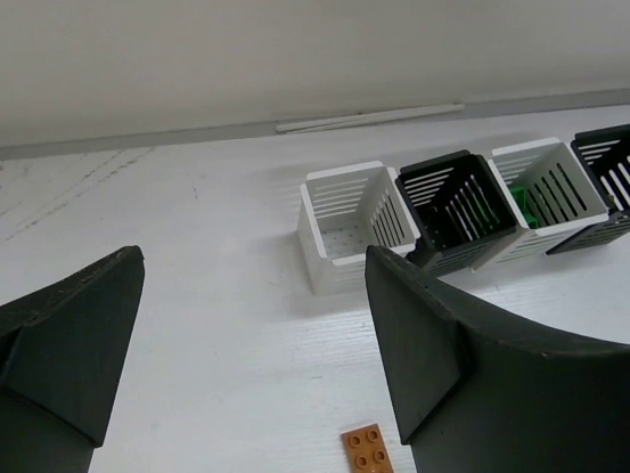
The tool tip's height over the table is 0.297 metres.
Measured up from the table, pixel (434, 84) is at 0.026 metres.
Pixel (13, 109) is 0.048 metres above the table.
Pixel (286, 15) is 0.144 metres above the table.
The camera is 0.437 metres above the table.
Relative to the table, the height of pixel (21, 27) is 0.157 metres.
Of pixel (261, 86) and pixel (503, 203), pixel (503, 203) is higher.
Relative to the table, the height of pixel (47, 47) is 0.131 metres.
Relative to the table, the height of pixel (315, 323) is 0.000 metres.
